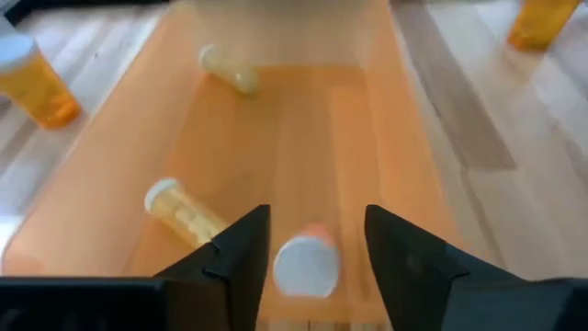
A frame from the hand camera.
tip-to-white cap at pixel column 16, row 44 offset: left: 0.247 m, up: 0.068 m and forward: 0.173 m
